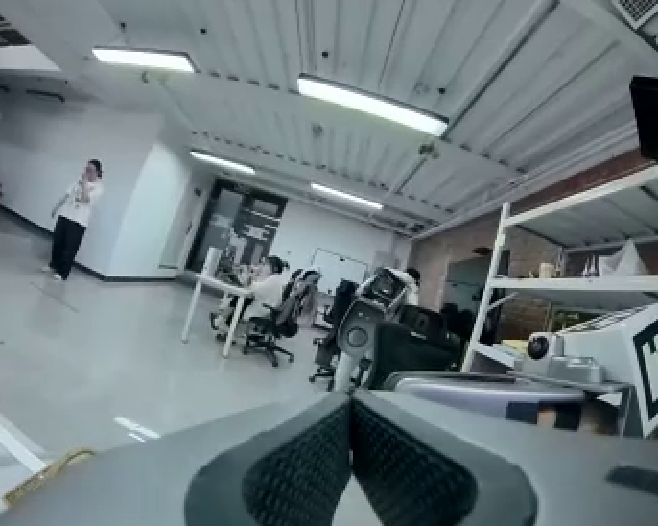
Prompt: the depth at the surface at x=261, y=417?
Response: The camera is 8.7 cm from the surface at x=261, y=417.

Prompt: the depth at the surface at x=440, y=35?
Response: The camera is 157.1 cm from the surface at x=440, y=35.

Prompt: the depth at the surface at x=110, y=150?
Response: The camera is 370.2 cm from the surface at x=110, y=150.

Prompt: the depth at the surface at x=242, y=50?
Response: The camera is 227.0 cm from the surface at x=242, y=50.

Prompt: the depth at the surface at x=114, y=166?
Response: The camera is 372.2 cm from the surface at x=114, y=166.

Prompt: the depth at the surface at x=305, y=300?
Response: The camera is 333.4 cm from the surface at x=305, y=300.

